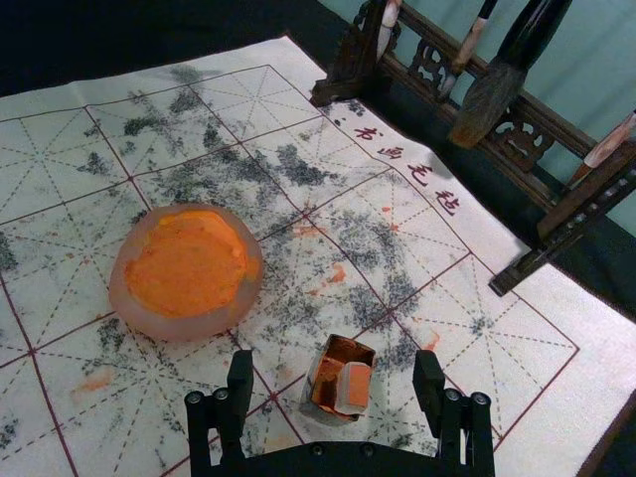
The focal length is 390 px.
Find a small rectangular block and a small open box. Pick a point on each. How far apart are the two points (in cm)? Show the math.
Small rectangular block: at (353, 390), depth ≈ 17.0 cm
Small open box: at (316, 372), depth ≈ 20.5 cm
Difference in the image plane ≈ 1.6 cm
Depth difference = 20.5 − 17.0 = 3.5 cm
Total distance = √(difference in the image plane² + depth difference²) = √(1.6² + 3.5²) = 3.8 cm
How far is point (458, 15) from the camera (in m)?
0.420
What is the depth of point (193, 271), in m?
0.251
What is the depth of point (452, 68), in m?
0.304
